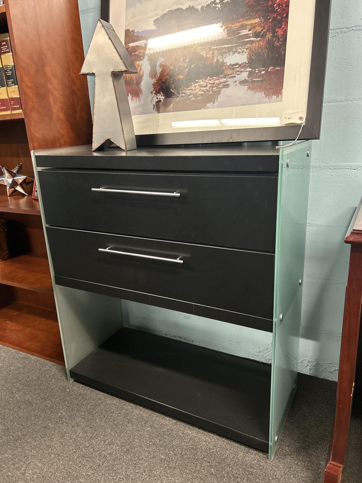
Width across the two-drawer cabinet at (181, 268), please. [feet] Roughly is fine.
3 feet

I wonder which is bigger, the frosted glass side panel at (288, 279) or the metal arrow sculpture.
The frosted glass side panel

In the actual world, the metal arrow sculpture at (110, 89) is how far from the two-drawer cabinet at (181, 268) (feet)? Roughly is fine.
2 feet

